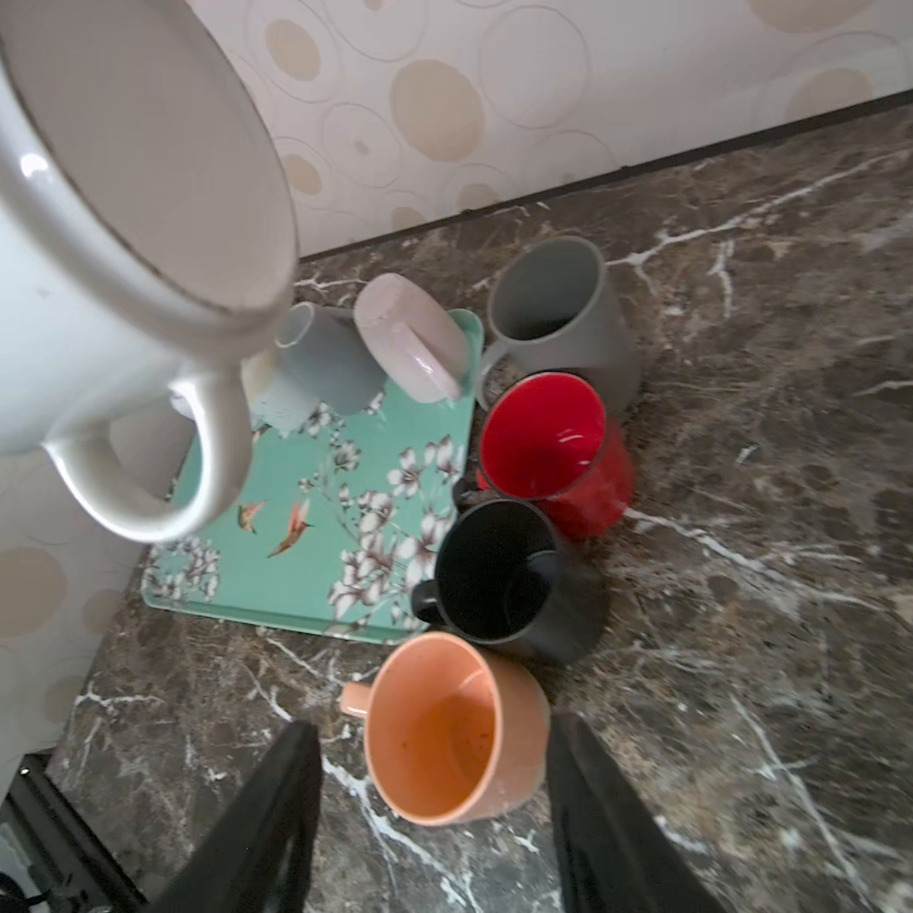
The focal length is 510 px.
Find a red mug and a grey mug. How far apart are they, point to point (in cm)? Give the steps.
Red mug: at (553, 451), depth ≈ 39.3 cm
Grey mug: at (568, 290), depth ≈ 36.5 cm
Gap across the image ≈ 10.8 cm
Depth gap = 39.3 - 36.5 = 2.8 cm
Straight-line distance = √(gap across the image² + depth gap²) = √(10.8² + 2.8²) = 11.2 cm
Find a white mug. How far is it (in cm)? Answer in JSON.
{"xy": [41, 226], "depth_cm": 7.5}
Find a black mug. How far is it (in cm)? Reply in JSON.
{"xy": [518, 594], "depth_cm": 37.5}
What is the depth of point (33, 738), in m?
0.660
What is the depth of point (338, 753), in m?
0.410
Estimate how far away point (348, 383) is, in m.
0.527
